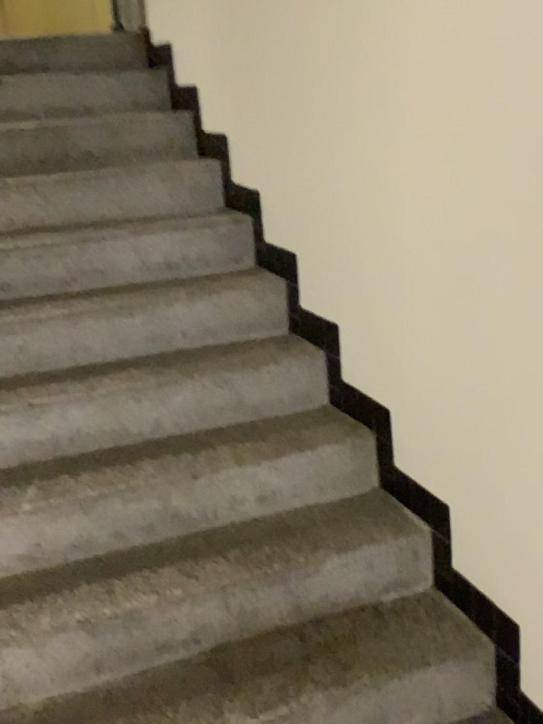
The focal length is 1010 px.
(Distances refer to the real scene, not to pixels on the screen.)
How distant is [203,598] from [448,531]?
599 mm

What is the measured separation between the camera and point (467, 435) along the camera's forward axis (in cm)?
222

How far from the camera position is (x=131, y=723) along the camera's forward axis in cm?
209

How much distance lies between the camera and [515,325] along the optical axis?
6.39 feet

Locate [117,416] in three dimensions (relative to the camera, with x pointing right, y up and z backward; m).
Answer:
(-0.41, -0.15, -2.76)

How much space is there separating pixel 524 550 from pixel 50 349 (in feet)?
4.94

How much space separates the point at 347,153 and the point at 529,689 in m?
1.36

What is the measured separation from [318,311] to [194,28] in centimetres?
130

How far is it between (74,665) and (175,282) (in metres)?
1.42

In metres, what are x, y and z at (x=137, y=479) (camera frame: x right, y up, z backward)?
(-0.34, -0.30, -2.61)

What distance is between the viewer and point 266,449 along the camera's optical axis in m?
2.72

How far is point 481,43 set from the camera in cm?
189

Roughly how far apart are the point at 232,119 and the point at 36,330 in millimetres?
1005

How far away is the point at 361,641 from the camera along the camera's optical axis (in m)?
2.33

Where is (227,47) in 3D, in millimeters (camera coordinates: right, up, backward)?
(-140, 1016, -3319)

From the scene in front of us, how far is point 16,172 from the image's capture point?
361 centimetres

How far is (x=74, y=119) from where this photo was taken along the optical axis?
3.85 meters

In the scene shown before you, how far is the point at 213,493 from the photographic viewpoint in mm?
2591
